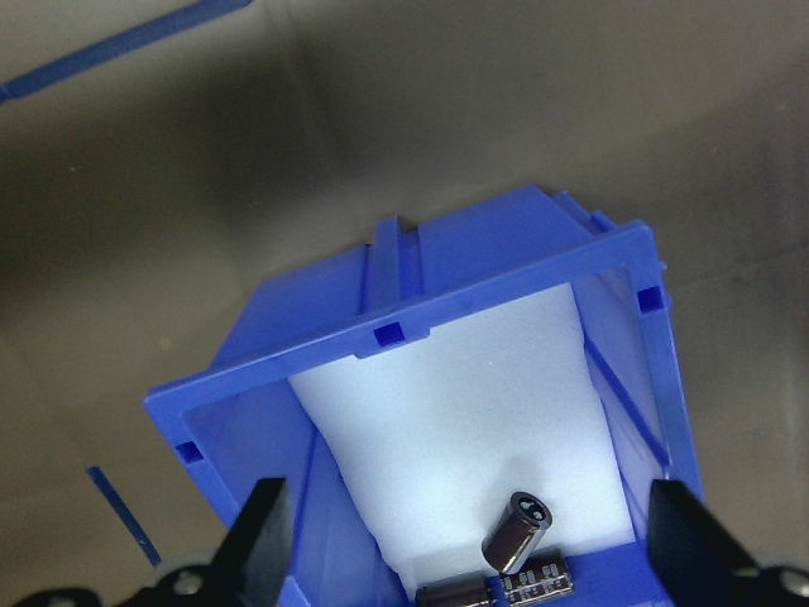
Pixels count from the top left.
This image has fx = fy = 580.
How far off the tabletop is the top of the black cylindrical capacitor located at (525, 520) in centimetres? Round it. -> 6 centimeters
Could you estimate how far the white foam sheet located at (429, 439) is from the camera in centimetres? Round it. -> 37 centimeters
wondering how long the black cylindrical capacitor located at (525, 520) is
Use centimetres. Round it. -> 5 centimeters
